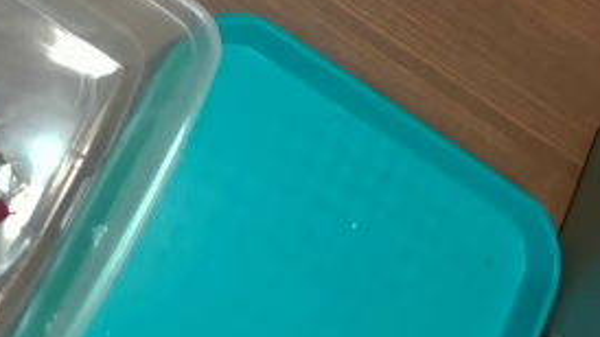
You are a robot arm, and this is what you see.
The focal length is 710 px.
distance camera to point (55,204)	14.0 inches
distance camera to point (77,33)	14.2 inches
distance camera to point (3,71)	13.4 inches
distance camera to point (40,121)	13.8 inches
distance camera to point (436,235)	18.6 inches
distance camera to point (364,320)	17.6 inches
